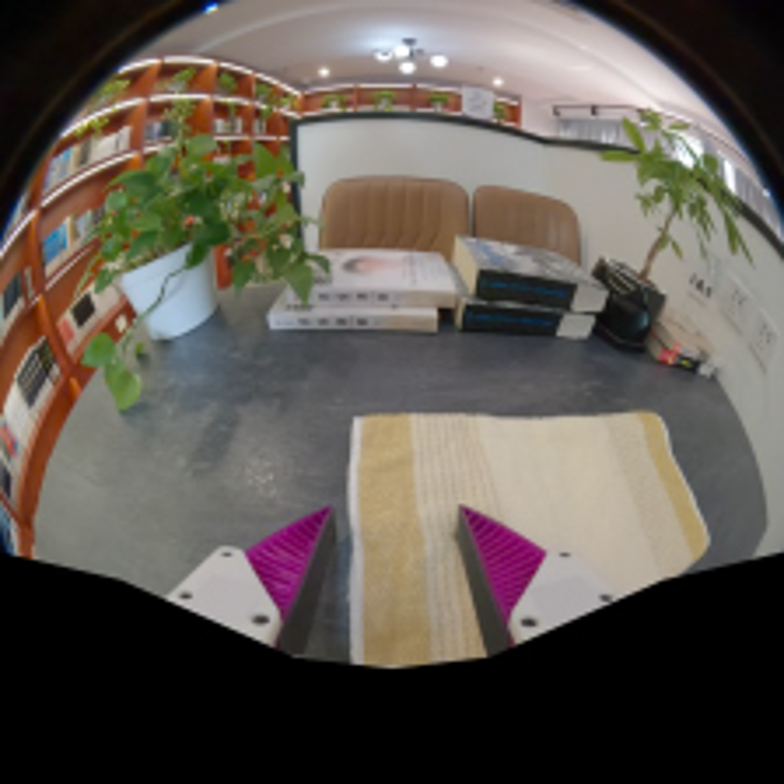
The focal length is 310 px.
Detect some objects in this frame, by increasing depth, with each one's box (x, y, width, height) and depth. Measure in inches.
beige striped towel: [350, 413, 357, 255], 7.6 in
black plant pot: [592, 259, 73, 91], 12.6 in
thick book: [452, 238, 157, 74], 12.7 in
white plant pot: [119, 245, 98, 95], 13.9 in
thick book: [455, 298, 140, 42], 14.0 in
thick book: [266, 290, 172, 42], 14.2 in
thick book: [312, 248, 146, 60], 14.5 in
brown leather chair: [318, 175, 151, 87], 28.9 in
brown leather chair: [472, 186, 109, 80], 29.8 in

